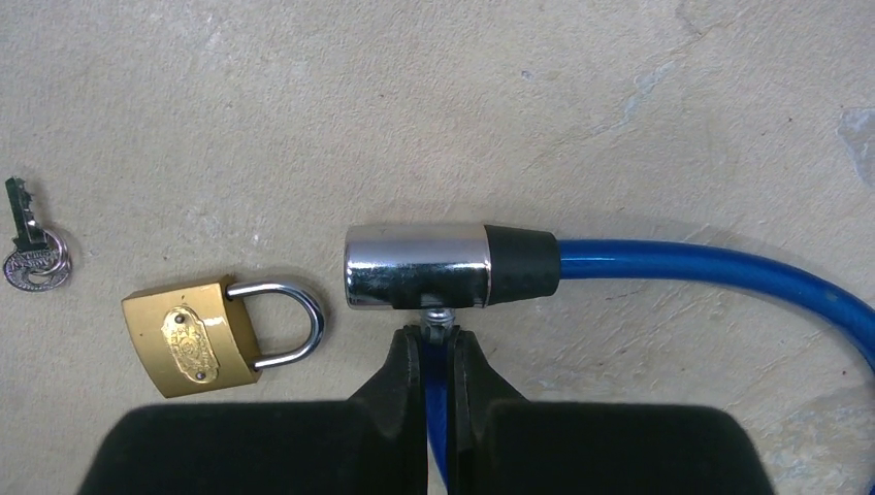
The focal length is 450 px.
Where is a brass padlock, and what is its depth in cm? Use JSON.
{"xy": [190, 325], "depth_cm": 13.5}
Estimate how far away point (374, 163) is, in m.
0.135
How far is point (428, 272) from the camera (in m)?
0.121
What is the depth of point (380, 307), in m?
0.127
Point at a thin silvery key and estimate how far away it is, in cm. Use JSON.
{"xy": [37, 265], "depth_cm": 13.4}
